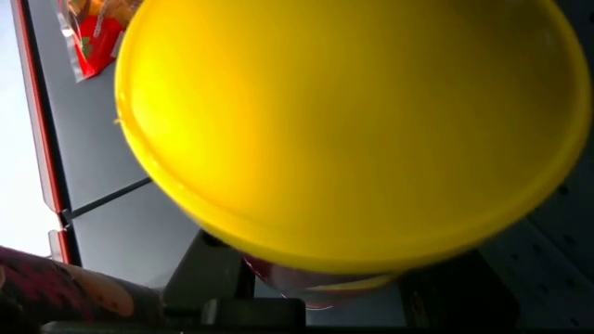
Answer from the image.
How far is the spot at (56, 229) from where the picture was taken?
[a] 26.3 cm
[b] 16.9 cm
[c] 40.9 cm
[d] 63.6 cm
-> a
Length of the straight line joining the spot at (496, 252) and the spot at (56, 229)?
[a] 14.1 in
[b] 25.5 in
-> a
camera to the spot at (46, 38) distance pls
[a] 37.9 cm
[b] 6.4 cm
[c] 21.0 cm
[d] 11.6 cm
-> a
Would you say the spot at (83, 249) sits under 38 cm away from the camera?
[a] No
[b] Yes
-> b
